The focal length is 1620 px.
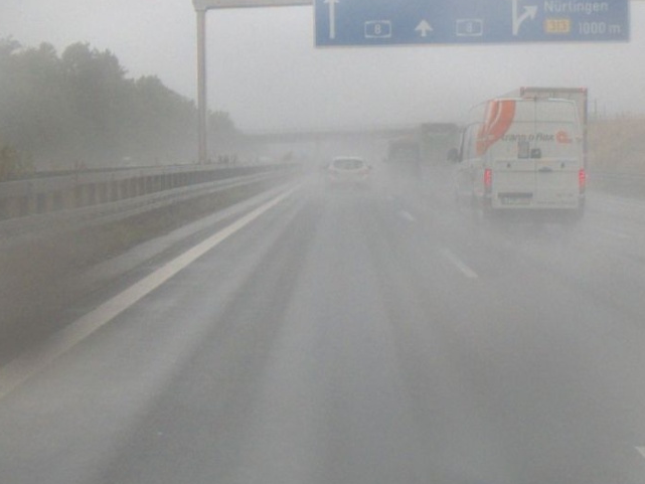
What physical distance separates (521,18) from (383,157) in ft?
25.7

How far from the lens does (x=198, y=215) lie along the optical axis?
2626 inches

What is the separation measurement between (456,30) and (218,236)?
41.5ft

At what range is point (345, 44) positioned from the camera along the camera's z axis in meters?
66.4

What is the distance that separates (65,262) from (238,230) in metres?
45.1

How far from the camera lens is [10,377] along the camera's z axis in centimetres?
1118

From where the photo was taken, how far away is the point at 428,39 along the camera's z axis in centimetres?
6638

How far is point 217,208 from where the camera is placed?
219ft

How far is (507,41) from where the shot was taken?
66.2 m

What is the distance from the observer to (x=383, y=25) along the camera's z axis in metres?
66.4

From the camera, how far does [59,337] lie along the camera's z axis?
44.3 feet

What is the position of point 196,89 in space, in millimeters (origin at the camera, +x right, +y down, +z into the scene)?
(-5138, -5991, 66493)

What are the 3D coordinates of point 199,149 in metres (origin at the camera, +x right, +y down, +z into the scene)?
(-5.01, -3.61, 66.59)

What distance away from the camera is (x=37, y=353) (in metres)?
12.3

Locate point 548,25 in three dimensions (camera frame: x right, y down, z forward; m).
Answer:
(9.35, -8.51, 66.28)

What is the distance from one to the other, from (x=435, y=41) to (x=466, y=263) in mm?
8787

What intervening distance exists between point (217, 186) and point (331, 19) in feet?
26.3
